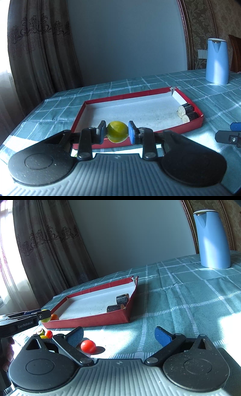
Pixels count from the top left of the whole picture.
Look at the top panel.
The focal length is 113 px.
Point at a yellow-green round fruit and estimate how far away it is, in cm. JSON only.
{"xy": [117, 133], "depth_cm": 13.7}
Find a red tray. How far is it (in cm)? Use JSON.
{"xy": [194, 125], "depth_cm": 20.5}
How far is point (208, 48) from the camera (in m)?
0.407
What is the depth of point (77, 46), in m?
1.208
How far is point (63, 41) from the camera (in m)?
1.052
